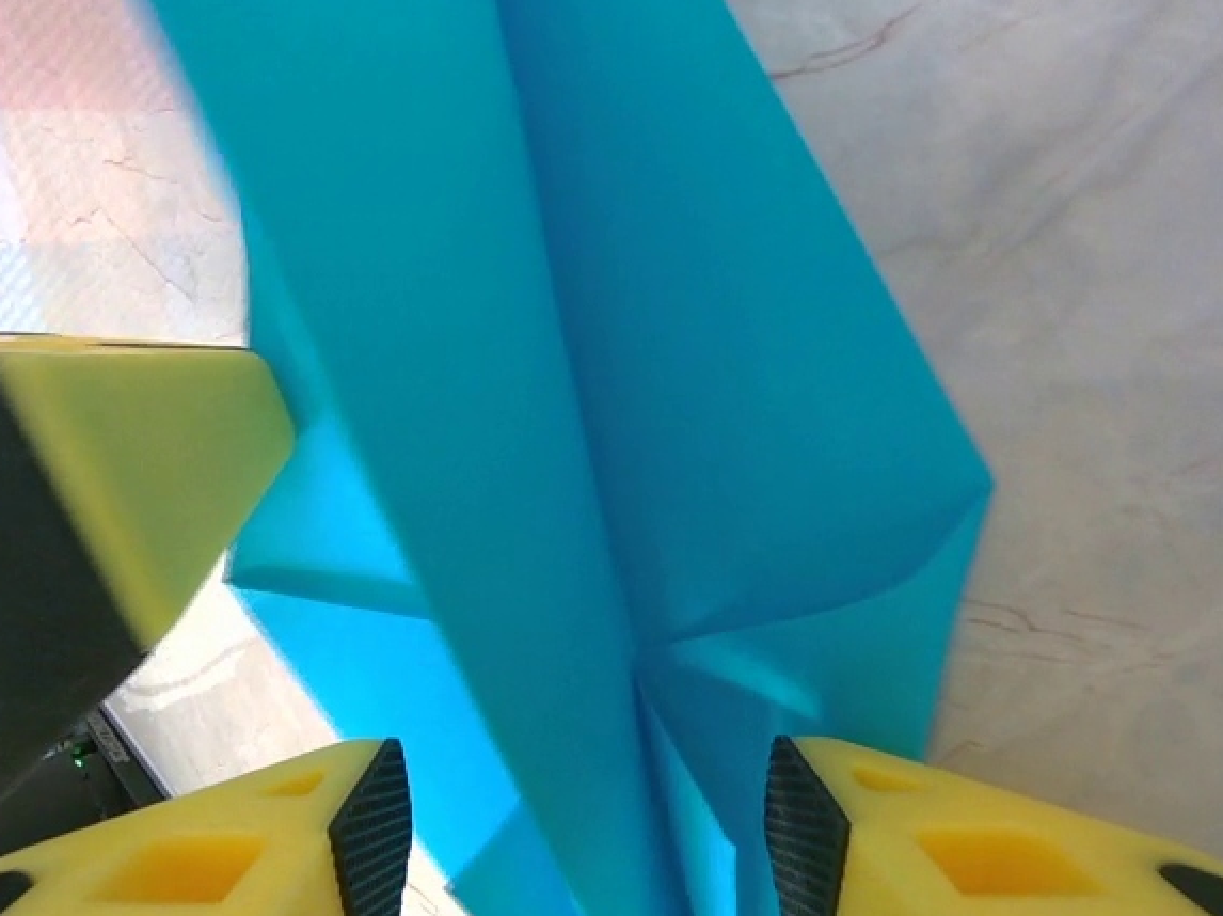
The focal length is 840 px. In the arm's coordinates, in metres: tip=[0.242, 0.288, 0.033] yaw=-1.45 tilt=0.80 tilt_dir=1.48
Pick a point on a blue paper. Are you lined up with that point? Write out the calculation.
Blue paper: at (622, 513)
Where the gripper would land if it went straight down: (703, 702)
Offset right in the picture ≈ -0.012 m
Offset up in the picture ≈ 0.023 m
Picture right, in the arm's axes = (cos(yaw), sin(yaw)) = (cos(-1.45), sin(-1.45)) = (0.121, -0.993)
Picture up, in the arm's axes = (-sin(yaw), cos(yaw)) = (0.993, 0.121)
Move = offset right × picture right + offset up × picture up = -0.012 × (0.121, -0.993) + 0.023 × (0.993, 0.121) = (0.021, 0.015) m
Target = tip + move = (0.242, 0.288) + (0.021, 0.015) = (0.263, 0.303) m
Distance to move = √(0.021² + 0.015²) = 0.026 m
Lined up (within 0.02 m)? 0.026 ≥ 0.02, so no
